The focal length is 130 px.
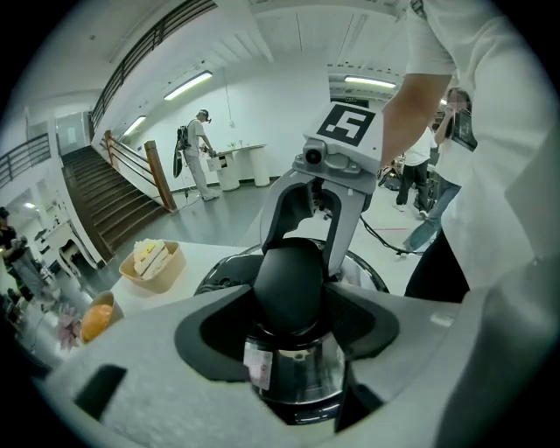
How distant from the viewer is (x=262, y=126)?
7.347ft

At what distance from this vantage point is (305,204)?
0.620 ft

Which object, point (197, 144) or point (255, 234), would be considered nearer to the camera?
point (255, 234)

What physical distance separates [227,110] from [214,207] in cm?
207.5

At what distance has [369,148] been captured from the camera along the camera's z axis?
0.10m

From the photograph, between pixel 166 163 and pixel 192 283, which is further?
pixel 166 163

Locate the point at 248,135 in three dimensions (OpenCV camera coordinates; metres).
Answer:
(-0.701, -1.770, 2.355)

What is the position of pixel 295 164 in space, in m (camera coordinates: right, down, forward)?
(0.015, -0.073, 0.160)

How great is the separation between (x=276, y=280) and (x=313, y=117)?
111.57 inches

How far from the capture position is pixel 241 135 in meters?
2.36

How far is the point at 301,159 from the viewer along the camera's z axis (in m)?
0.15

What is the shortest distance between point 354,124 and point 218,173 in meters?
2.78

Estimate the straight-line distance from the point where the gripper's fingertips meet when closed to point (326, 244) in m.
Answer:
0.05

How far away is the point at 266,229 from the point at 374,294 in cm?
11.5

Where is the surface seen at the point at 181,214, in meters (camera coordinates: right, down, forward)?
(-1.702, -0.121, 1.884)

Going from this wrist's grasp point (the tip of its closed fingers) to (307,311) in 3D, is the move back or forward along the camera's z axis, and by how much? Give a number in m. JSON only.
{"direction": "back", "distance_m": 0.025}

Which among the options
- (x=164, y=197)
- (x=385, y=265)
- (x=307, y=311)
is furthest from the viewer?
(x=164, y=197)

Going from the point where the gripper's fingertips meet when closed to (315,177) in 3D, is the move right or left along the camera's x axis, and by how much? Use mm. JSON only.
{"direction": "right", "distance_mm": 30}

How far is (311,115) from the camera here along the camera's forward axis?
2033 millimetres

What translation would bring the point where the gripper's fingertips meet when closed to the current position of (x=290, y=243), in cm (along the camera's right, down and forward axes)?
(-0.1, -3.2, 1.9)

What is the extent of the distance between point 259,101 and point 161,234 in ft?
9.30

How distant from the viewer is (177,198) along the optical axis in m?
2.73

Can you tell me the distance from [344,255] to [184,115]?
4051mm

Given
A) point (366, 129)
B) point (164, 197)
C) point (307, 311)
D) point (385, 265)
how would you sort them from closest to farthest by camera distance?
point (307, 311) → point (366, 129) → point (385, 265) → point (164, 197)

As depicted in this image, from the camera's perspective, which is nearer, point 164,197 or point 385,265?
point 385,265

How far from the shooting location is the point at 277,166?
2640 millimetres

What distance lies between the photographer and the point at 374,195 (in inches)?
92.09
